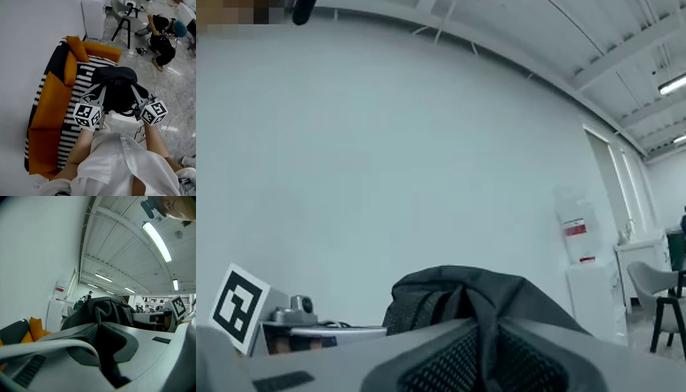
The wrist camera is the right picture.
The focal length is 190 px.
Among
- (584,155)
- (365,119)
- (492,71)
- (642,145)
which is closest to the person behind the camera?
(365,119)

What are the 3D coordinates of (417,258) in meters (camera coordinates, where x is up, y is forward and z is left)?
(-0.257, 0.794, 0.102)

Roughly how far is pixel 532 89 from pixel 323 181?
6.412 feet

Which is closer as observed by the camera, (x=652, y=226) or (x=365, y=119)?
(x=365, y=119)

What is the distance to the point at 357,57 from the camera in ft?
3.34

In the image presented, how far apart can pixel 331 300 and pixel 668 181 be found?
6.40 m

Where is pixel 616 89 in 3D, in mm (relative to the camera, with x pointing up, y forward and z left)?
(1700, 1919, -2408)

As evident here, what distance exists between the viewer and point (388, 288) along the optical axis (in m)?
0.71

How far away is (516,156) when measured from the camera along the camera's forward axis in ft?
4.08

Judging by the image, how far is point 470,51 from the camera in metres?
1.47

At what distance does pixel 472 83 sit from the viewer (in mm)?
1324

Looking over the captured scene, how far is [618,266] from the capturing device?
135.3cm

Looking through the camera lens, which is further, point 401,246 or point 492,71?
point 492,71

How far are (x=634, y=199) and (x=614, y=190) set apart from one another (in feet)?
2.76

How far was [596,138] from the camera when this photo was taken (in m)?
2.54

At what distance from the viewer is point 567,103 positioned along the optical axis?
6.660 ft

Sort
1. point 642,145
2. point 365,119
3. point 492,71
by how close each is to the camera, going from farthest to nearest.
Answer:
point 642,145
point 492,71
point 365,119

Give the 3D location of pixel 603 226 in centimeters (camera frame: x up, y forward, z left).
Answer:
(-28.4, 147.8, -161.0)

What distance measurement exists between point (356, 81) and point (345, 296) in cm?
100.6

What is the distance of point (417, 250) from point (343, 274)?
0.987 feet

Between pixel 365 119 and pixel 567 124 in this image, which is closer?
pixel 365 119

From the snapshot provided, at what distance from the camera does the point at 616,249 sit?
139.7cm

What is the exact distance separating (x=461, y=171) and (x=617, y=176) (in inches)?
133.70
